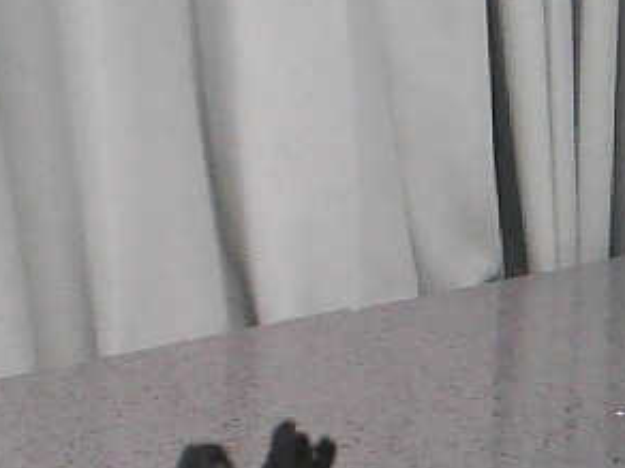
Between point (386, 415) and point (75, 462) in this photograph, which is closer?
point (75, 462)

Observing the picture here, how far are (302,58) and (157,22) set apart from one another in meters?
0.103

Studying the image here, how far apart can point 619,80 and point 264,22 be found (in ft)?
1.112

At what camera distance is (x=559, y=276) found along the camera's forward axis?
2.649ft

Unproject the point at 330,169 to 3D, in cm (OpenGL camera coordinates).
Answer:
(1.2, 4.4, -71.9)

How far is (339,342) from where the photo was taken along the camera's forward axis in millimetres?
680

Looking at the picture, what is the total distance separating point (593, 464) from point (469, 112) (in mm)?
363

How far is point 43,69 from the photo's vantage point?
0.628m

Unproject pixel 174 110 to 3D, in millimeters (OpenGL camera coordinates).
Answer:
(-87, 79, -662)

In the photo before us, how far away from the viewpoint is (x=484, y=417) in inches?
22.31

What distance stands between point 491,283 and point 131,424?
13.03 inches

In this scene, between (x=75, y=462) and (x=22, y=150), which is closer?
(x=75, y=462)

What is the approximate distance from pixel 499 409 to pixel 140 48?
29.9cm

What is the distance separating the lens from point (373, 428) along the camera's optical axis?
21.83 inches

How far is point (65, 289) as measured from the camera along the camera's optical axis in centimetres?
66.4

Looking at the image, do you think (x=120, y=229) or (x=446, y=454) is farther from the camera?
(x=120, y=229)

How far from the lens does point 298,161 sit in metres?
0.710

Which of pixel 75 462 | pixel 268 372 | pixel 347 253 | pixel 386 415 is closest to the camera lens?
pixel 75 462

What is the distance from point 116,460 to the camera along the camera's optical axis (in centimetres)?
52.3

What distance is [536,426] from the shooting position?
1.818 ft

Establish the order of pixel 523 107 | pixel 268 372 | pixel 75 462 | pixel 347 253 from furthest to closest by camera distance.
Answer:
1. pixel 523 107
2. pixel 347 253
3. pixel 268 372
4. pixel 75 462

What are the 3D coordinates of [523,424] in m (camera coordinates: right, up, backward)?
(0.109, -0.098, -0.557)

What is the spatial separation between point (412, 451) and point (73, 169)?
0.890ft
